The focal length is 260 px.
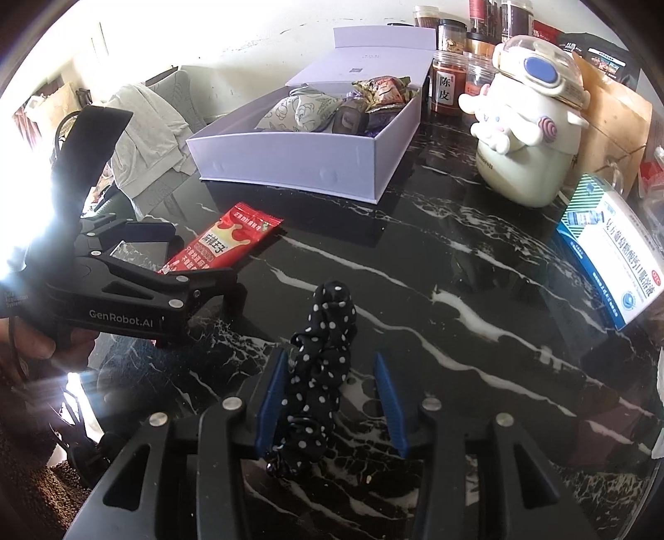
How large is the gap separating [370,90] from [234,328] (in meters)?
0.314

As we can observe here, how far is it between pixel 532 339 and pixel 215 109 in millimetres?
1197

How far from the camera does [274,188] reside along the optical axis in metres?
0.234

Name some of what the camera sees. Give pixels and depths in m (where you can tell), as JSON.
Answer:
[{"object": "open pale lavender box", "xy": [299, 162], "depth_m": 0.200}, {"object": "white cartoon-dog jar", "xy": [526, 136]}, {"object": "packet", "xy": [224, 245], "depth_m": 0.181}, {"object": "chair", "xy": [177, 94], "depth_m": 0.617}, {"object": "blue-and-white medicine box", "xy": [610, 254]}, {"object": "black polka-dot fabric band", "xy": [328, 328]}]

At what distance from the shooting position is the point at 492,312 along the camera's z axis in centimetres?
13.9

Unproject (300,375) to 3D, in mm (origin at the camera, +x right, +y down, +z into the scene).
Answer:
(-14, 41, 113)

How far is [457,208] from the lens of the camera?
193mm

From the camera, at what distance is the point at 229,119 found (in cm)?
26.7

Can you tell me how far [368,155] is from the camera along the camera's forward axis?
0.169 m

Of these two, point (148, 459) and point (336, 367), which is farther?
point (336, 367)

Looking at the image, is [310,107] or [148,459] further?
[310,107]

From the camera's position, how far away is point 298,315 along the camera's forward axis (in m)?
0.154

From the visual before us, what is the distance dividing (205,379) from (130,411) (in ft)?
0.240

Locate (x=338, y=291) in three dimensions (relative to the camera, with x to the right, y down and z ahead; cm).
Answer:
(0.4, 0.2, 13.3)

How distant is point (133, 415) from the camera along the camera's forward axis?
0.399 feet

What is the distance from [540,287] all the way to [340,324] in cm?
15.3

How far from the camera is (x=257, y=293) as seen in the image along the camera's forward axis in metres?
0.166

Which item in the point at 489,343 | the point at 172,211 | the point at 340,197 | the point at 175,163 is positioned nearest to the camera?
the point at 489,343
